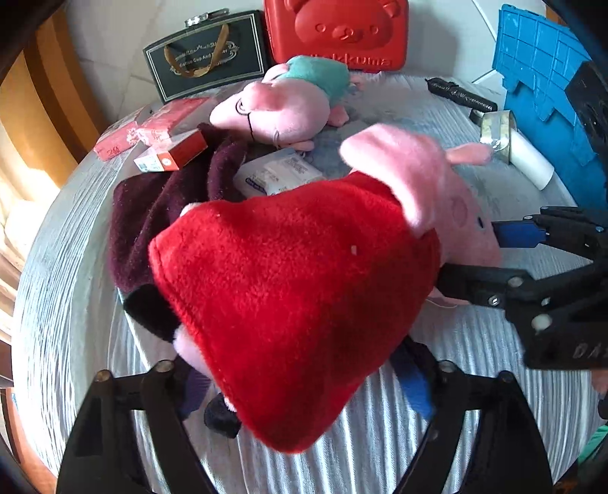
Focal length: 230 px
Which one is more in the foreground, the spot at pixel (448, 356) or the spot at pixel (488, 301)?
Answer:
spot at pixel (488, 301)
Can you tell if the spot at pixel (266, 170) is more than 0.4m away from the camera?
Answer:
No
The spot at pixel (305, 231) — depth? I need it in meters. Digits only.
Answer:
0.066
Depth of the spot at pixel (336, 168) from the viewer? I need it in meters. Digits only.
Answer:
0.217
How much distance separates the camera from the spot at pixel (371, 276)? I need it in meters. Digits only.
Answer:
0.067
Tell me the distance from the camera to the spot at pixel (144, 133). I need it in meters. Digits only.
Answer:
0.249
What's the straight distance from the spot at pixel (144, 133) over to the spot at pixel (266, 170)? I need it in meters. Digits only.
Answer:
0.236
